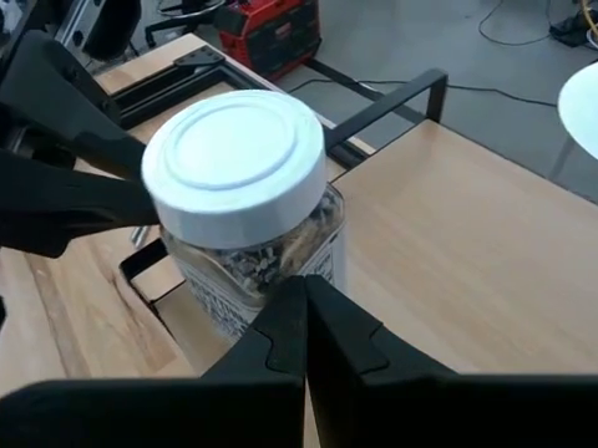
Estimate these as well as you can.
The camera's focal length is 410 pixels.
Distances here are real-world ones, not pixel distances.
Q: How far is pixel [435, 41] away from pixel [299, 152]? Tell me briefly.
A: The 3D distance between pixel [435, 41] and pixel [299, 152] comes to 2.39 m.
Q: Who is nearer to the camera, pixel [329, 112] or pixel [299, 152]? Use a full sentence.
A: Between pixel [329, 112] and pixel [299, 152], the one more in the foreground is pixel [299, 152].
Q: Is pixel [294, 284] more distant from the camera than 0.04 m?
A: Yes
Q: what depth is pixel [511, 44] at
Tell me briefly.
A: From the lens, pixel [511, 44] is about 2.07 m away.
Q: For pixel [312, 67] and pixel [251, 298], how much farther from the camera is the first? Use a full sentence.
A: Behind pixel [251, 298], at a greater camera distance, sits pixel [312, 67], by 2.04 m.
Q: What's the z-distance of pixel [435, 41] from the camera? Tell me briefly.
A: The depth of pixel [435, 41] is 2.18 m.
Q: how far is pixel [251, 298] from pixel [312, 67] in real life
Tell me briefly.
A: From pixel [312, 67] to pixel [251, 298] it is 2.21 m.
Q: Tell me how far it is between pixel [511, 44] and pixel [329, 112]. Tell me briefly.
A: distance from pixel [511, 44] to pixel [329, 112] is roughly 0.99 m
